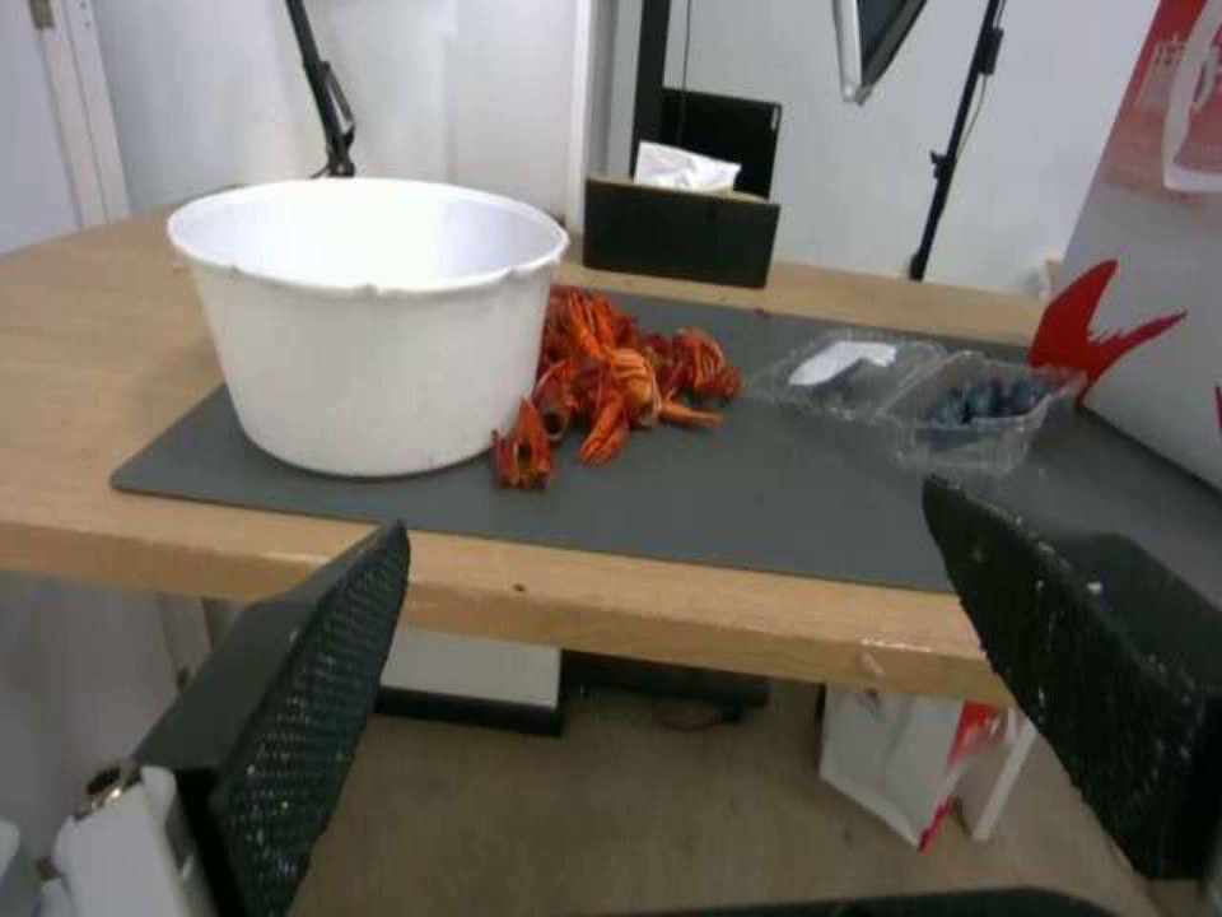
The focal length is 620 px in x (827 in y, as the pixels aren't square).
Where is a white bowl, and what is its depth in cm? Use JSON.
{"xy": [376, 307], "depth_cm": 29.3}
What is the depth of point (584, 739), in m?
1.247
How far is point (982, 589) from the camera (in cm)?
10.4
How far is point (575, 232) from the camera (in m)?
0.853
